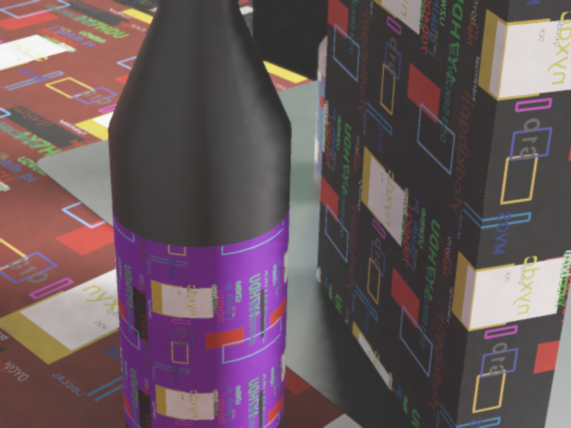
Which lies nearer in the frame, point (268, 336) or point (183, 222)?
point (183, 222)

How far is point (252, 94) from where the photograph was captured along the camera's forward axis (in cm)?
43.3

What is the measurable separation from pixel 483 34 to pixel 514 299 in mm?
125

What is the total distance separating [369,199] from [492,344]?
0.394 ft

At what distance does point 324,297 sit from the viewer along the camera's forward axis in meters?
0.68

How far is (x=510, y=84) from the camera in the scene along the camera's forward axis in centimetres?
44.4

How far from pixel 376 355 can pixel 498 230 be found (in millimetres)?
162

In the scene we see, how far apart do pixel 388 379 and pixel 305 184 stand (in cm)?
24.2

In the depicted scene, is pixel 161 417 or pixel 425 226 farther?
pixel 425 226

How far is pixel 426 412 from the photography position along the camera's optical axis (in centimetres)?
56.1

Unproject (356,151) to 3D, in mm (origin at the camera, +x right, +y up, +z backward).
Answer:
(39, 34, -604)

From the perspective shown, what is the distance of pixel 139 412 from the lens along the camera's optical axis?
500mm

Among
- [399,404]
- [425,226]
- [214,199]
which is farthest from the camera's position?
[399,404]

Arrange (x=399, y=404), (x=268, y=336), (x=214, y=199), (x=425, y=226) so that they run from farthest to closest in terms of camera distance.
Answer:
(x=399, y=404) > (x=425, y=226) > (x=268, y=336) > (x=214, y=199)

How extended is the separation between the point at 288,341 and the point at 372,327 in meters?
0.05

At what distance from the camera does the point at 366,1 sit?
562mm

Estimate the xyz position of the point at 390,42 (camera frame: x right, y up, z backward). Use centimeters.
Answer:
(5.1, 8.4, -54.0)

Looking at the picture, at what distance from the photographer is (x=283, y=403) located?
523mm

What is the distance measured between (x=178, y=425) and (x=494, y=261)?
0.16 metres

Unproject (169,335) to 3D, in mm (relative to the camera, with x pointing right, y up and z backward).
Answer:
(-49, -51, -467)

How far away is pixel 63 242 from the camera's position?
2.415 feet

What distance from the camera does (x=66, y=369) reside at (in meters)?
0.62

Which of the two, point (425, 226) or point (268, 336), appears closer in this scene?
point (268, 336)
